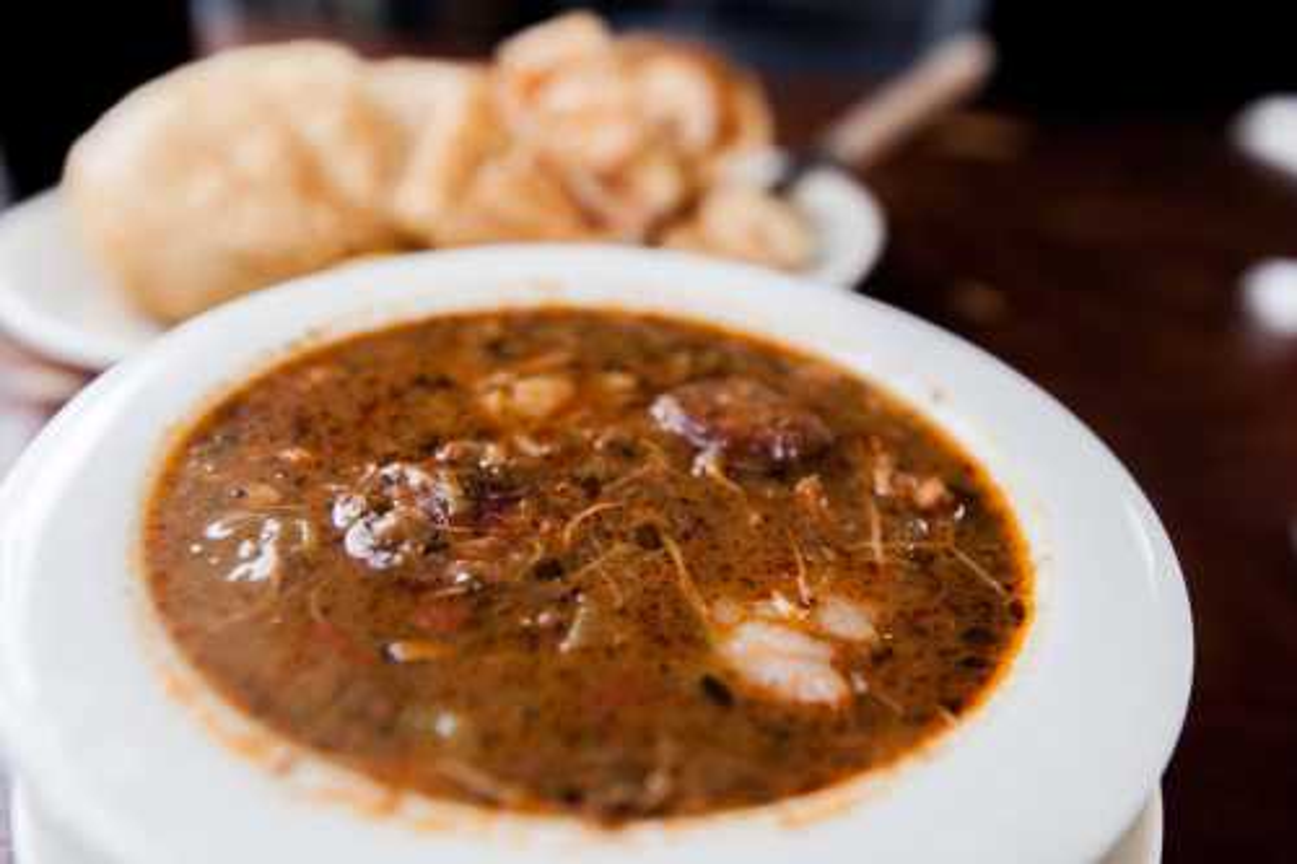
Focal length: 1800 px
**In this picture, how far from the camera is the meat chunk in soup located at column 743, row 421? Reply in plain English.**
The estimated depth of the meat chunk in soup located at column 743, row 421 from the camera is 302 millimetres.

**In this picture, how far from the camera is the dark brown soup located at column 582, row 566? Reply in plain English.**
The estimated depth of the dark brown soup located at column 582, row 566 from the camera is 271 millimetres.

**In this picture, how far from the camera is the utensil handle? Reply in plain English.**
The estimated depth of the utensil handle from the camera is 493 millimetres.

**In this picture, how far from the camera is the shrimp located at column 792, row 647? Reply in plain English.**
The estimated depth of the shrimp located at column 792, row 647 from the camera is 263 millimetres.

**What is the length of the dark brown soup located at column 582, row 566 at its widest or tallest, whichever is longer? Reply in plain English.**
In the real world, the longest dimension of the dark brown soup located at column 582, row 566 is about 133 millimetres.

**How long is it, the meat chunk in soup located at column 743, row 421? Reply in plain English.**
In the real world, the longest dimension of the meat chunk in soup located at column 743, row 421 is about 30 millimetres.

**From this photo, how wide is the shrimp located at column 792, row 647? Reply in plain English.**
In reality, the shrimp located at column 792, row 647 is 14 millimetres wide.

